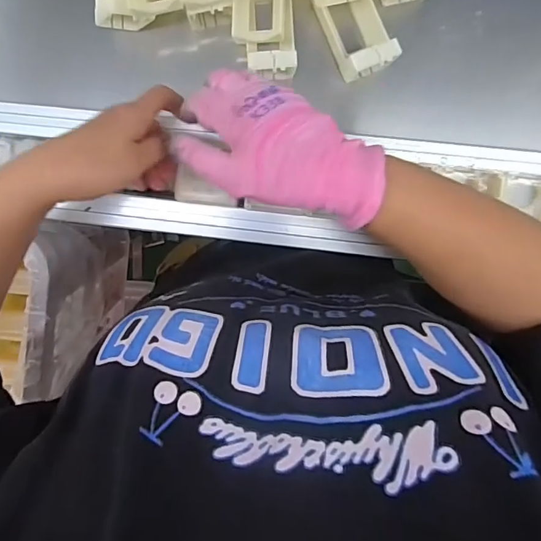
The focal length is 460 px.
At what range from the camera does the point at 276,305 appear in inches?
12.27

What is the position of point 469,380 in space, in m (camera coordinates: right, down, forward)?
(0.094, 0.050, 0.256)

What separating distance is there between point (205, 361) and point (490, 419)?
0.134 metres

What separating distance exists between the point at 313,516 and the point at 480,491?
0.218 feet

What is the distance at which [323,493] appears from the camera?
0.223 meters

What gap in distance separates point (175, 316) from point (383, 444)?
12.7 cm

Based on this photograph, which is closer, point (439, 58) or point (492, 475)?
point (492, 475)

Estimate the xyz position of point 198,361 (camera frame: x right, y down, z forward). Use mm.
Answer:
(-41, 47, 260)

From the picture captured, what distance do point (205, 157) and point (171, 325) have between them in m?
0.110

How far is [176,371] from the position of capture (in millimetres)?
254

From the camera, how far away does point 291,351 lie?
0.269 m

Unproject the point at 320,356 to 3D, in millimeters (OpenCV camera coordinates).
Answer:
(24, 43, 266)

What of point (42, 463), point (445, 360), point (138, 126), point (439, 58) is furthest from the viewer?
point (439, 58)

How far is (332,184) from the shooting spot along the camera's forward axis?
0.921 ft

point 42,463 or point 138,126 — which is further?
point 138,126

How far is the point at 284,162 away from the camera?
0.279 meters

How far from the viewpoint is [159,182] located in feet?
1.243

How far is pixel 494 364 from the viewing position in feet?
0.931

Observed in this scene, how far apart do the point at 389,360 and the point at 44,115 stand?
427 millimetres

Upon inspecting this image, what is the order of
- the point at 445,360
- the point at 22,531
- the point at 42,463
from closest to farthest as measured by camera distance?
the point at 22,531
the point at 42,463
the point at 445,360

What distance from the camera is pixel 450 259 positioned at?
11.80 inches

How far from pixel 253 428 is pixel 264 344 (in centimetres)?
4.5

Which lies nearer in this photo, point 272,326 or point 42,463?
point 42,463
